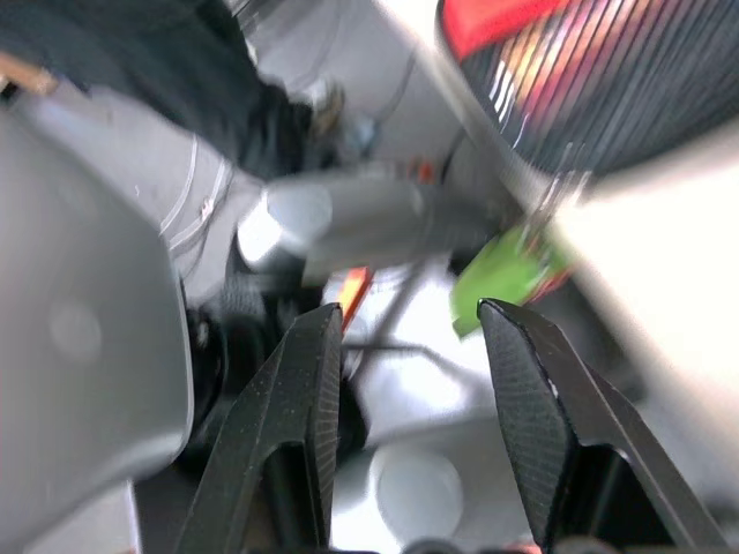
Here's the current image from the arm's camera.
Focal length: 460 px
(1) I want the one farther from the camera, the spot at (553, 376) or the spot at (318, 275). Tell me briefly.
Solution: The spot at (318, 275) is the farther one.
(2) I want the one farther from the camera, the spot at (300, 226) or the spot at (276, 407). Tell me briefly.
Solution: The spot at (300, 226) is the farther one.
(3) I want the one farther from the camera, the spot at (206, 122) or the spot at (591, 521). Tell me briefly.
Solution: The spot at (206, 122) is the farther one.
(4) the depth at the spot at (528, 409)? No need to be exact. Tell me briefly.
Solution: 7cm from the camera.
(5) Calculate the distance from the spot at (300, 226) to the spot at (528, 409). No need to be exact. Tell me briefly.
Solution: Best guess: 34cm.
